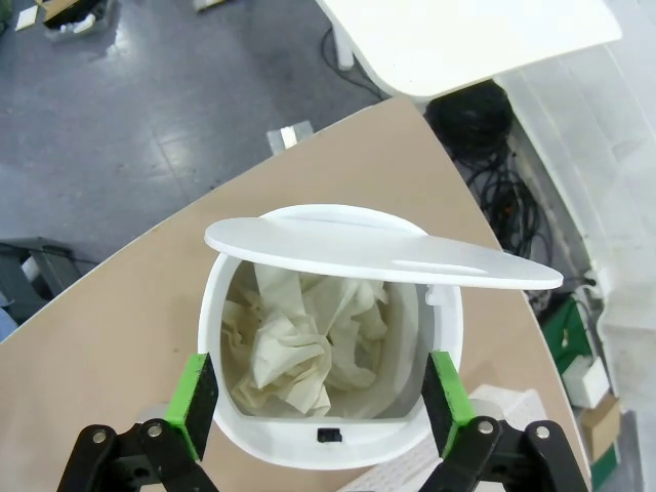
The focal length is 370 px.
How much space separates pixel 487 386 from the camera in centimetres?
31.9

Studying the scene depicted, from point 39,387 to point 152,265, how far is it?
0.169 meters

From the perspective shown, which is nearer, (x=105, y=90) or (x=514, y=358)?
(x=514, y=358)

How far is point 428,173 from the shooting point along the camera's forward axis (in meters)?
0.335

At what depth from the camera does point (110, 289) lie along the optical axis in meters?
0.276

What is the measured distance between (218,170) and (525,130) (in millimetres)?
1187

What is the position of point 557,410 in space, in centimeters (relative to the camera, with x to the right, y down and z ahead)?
(26.4, 18.1, 34.6)

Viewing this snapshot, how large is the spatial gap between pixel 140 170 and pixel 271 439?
1185 mm

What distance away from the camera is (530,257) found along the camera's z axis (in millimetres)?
1340

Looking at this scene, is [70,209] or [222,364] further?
[70,209]

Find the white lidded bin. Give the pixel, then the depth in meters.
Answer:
(277, 436), 0.168 meters

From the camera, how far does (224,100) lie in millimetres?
1192

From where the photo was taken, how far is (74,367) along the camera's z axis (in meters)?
0.264

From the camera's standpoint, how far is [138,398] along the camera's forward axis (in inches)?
10.75

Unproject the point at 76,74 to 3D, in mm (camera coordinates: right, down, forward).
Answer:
(-969, -690, 1080)

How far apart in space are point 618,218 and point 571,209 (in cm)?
23.4

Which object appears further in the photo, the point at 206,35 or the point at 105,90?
the point at 206,35

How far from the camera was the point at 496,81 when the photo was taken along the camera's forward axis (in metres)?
1.302
